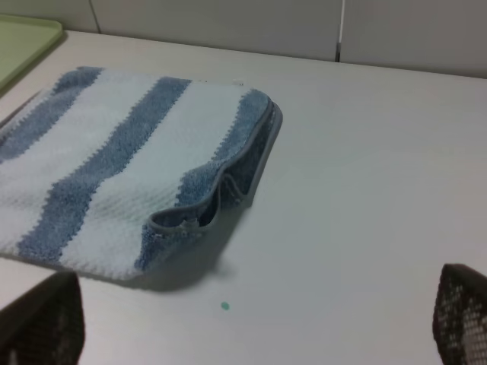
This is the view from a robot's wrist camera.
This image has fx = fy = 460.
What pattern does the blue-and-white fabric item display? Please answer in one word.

Stripes

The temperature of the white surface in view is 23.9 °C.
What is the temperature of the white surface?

The temperature of the white surface is 23.9 °C.

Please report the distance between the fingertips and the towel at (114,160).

Approximately 16.6 in

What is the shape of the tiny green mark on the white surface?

A roughly round dot

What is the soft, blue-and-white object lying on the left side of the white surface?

It is a towel.

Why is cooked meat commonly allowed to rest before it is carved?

To help it retain its juices

